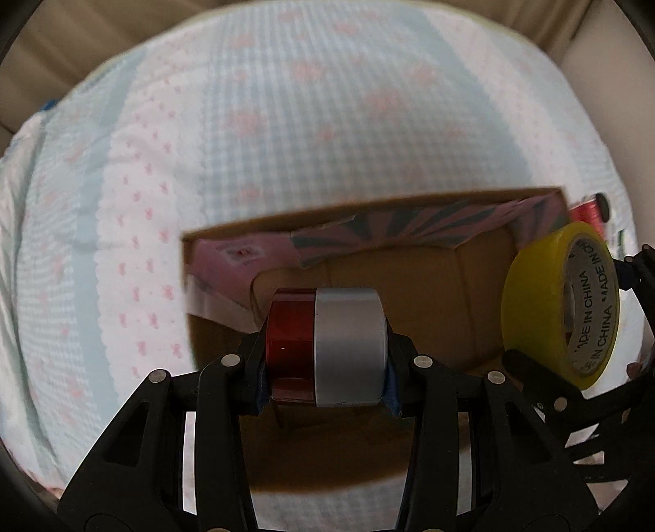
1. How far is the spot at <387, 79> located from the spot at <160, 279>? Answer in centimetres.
37.4
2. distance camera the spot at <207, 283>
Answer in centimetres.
14.5
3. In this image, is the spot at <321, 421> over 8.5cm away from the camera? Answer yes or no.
yes
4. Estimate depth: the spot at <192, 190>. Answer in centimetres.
24.1
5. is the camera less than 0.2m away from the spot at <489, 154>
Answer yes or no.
no
